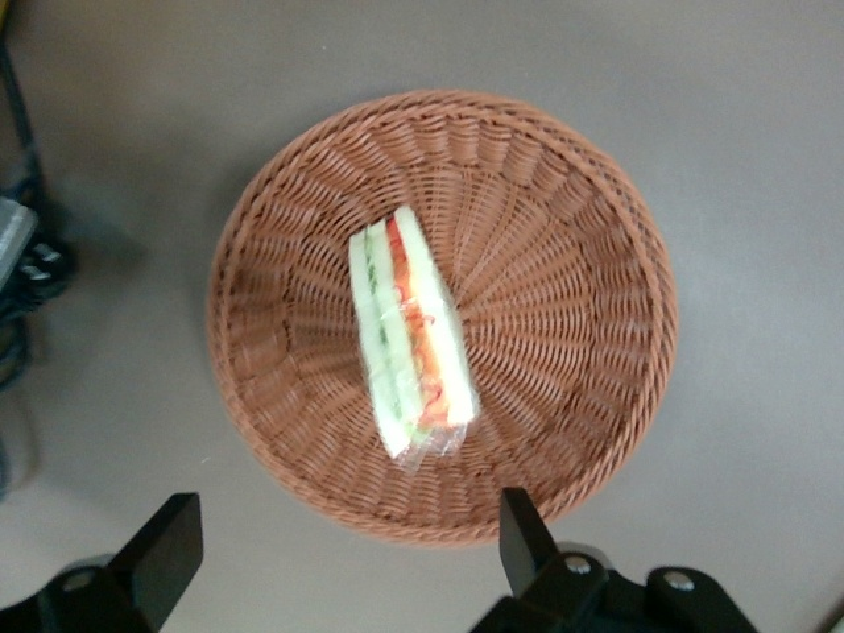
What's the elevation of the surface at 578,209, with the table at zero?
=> It's 0.029 m up.
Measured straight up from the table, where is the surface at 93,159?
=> Its height is 0.000 m.
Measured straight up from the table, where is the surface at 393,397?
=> It's 0.114 m up.
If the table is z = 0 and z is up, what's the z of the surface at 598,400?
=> Its height is 0.029 m.
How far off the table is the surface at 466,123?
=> Its height is 0.047 m.
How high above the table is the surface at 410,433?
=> It's 0.126 m up.
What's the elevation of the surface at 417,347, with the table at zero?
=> Its height is 0.104 m.
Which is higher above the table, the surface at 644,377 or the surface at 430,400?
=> It's the surface at 430,400.
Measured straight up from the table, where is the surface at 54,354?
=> Its height is 0.000 m.
